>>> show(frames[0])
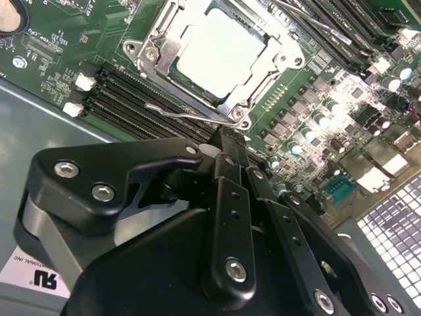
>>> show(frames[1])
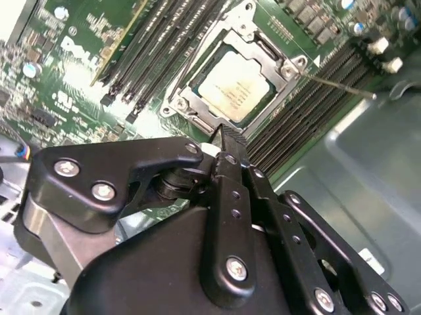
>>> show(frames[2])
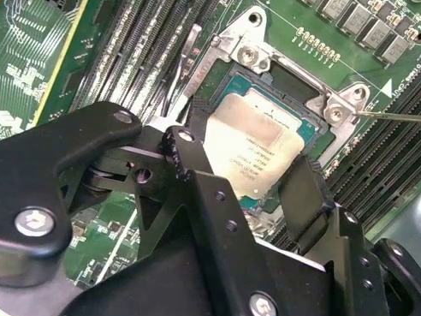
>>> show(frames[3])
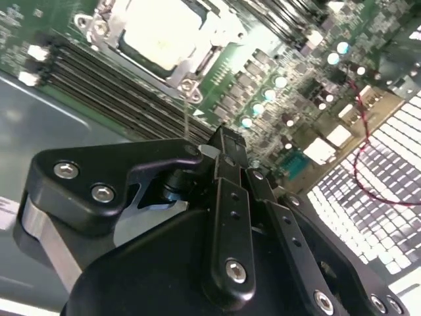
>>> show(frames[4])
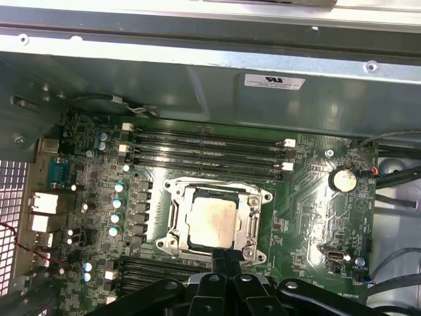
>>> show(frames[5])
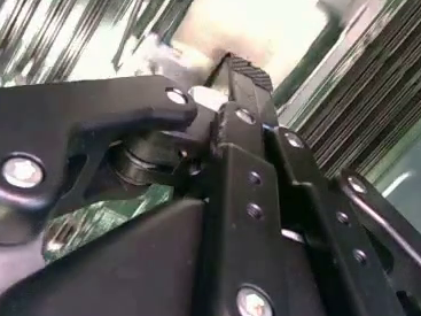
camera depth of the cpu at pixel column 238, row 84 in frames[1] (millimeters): 195
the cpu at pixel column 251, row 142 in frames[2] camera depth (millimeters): 151
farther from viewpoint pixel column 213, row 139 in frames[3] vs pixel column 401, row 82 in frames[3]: pixel column 401, row 82 in frames[3]
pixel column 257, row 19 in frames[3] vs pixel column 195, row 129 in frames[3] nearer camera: pixel column 257, row 19 in frames[3]
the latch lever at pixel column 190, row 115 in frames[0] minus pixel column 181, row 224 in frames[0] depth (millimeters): 110
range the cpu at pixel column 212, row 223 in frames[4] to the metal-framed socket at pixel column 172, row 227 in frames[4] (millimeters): 38
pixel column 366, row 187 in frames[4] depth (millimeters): 239
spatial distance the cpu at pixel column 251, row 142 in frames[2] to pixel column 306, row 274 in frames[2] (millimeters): 74
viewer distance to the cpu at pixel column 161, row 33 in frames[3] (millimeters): 178
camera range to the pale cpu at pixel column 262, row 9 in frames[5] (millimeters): 151
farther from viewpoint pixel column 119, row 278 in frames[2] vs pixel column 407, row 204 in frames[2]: pixel column 407, row 204 in frames[2]
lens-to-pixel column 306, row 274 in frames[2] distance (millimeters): 86
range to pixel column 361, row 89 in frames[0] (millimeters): 191
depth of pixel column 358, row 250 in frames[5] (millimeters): 92
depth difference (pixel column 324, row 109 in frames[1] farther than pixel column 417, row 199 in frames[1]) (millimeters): 72
